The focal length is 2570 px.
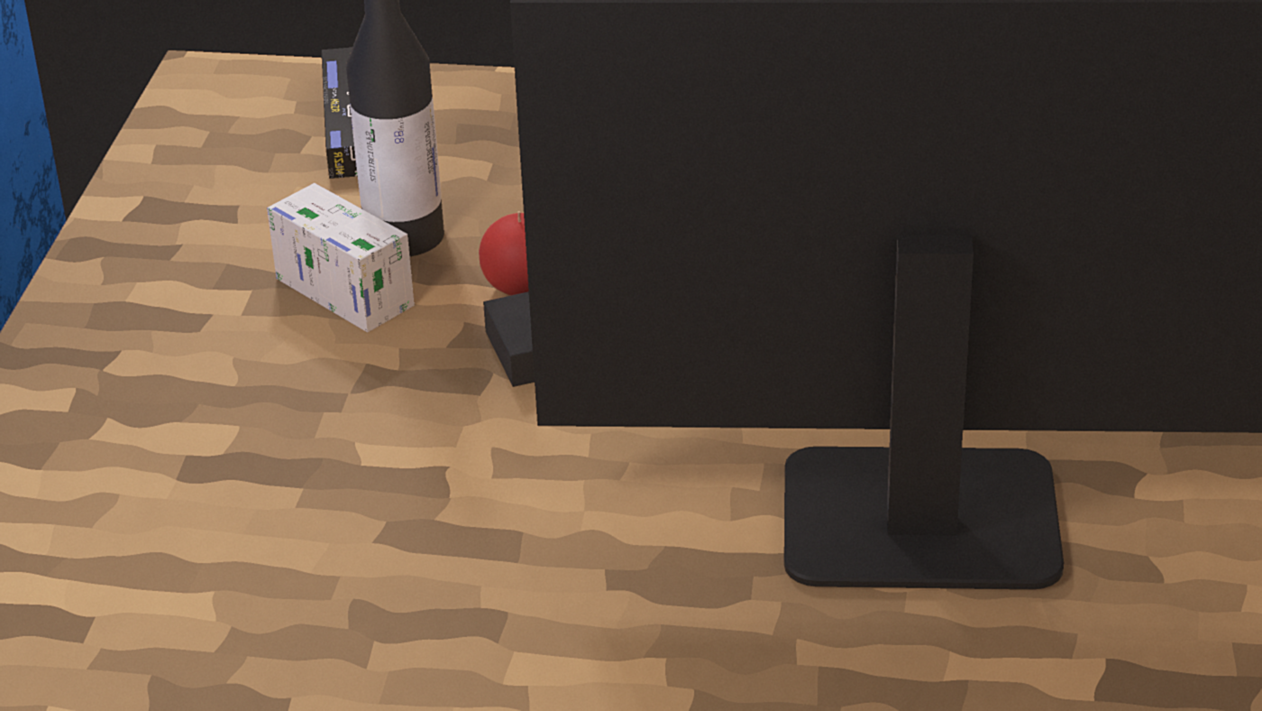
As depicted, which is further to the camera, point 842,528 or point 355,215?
point 355,215

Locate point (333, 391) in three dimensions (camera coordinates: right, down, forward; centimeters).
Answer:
(-26.0, 3.1, 224.4)

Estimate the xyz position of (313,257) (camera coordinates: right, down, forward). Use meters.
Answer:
(-0.287, -0.088, 2.321)

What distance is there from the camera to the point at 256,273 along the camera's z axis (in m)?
2.395

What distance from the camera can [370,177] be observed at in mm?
2366

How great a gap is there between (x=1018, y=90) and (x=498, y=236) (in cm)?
62.7

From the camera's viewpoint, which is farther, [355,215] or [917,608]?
[355,215]

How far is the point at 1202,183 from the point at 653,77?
40.8cm

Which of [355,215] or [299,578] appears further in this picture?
[355,215]

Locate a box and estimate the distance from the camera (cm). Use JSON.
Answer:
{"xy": [341, 256], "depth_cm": 228.6}

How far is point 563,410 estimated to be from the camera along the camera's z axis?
2.027 metres

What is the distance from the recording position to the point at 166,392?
2.249 m

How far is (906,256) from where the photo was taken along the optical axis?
1.892 m

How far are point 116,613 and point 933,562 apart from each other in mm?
643

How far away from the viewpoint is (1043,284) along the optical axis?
193.2 cm

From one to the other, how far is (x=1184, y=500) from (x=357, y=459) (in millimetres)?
686

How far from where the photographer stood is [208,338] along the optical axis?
231.3 cm

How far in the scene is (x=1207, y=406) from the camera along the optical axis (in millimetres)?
1991
